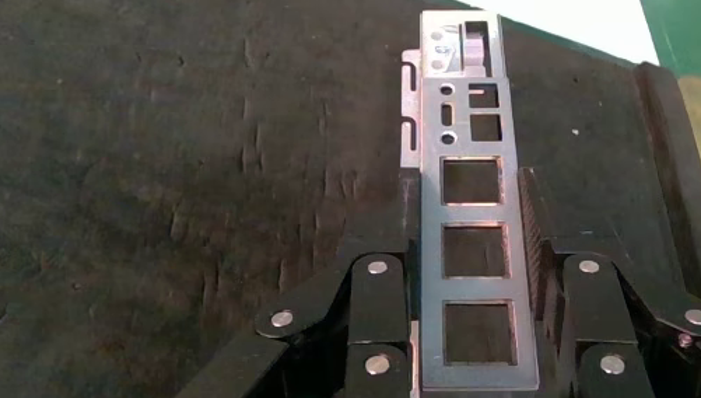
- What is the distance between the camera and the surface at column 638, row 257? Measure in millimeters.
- The camera is 244 mm from the surface at column 638, row 257.
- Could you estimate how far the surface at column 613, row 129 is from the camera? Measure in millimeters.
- About 269 mm.
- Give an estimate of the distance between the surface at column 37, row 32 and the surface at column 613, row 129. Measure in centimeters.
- The distance is about 23 cm.
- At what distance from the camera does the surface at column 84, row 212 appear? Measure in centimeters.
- It's roughly 17 cm from the lens.
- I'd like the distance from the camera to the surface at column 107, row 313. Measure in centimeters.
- 16 cm from the camera.
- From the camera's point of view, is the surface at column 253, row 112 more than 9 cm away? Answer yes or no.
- Yes
